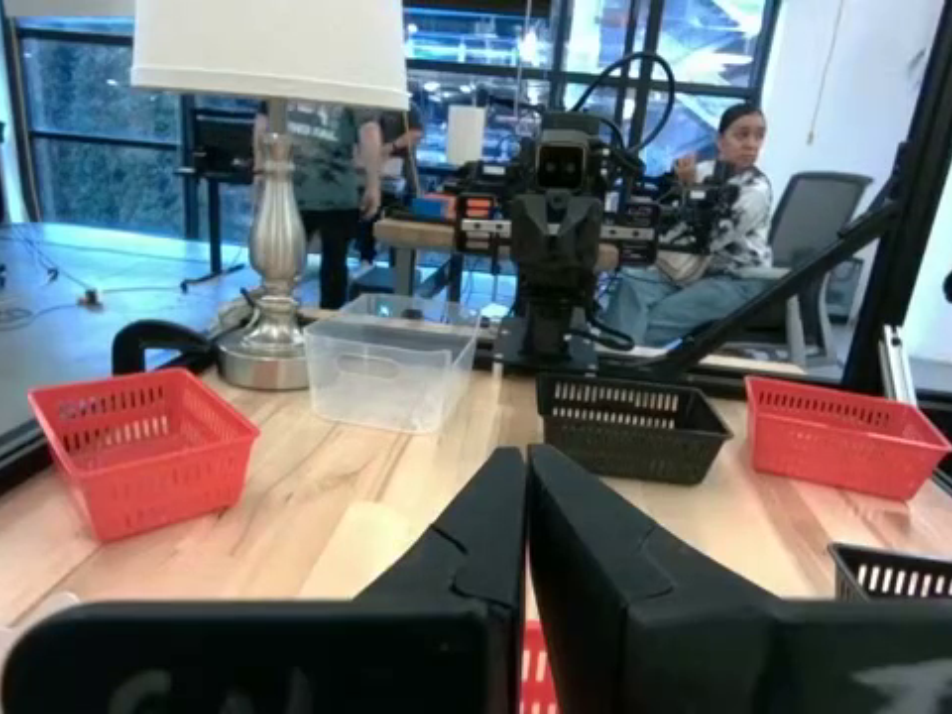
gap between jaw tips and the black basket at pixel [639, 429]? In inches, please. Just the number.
16.9
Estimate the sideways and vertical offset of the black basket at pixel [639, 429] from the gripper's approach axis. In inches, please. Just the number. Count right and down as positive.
[5.1, 6.7]
